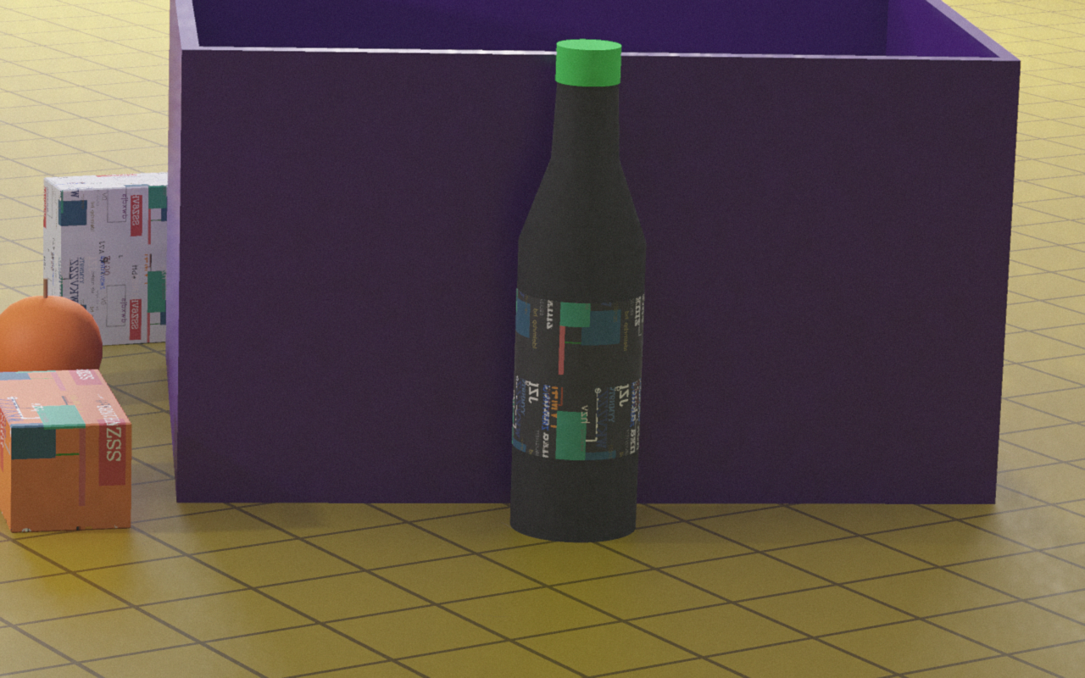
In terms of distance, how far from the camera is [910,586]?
1.883 metres

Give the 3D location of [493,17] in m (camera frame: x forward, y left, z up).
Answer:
(2.238, 0.026, 0.174)

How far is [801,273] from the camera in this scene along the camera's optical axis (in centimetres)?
198.7

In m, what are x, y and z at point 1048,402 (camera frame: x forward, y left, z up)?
(2.230, -0.273, -0.035)

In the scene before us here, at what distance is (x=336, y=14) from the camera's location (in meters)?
2.229

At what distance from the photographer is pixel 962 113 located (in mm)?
1977

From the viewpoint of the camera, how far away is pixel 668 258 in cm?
197.9

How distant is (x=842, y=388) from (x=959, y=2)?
1.705 m

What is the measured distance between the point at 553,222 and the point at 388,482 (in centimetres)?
16.7

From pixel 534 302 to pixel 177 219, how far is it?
194 millimetres

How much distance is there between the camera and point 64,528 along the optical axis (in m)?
1.926

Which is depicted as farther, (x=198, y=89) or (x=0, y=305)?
(x=0, y=305)

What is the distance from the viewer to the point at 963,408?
2.012 metres

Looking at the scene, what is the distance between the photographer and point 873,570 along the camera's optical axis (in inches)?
75.00

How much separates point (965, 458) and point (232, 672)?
451mm

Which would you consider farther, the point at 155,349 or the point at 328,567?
the point at 155,349

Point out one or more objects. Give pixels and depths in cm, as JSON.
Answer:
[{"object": "bottle", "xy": [579, 319], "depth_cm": 191.0}]

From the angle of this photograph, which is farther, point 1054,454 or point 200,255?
point 1054,454
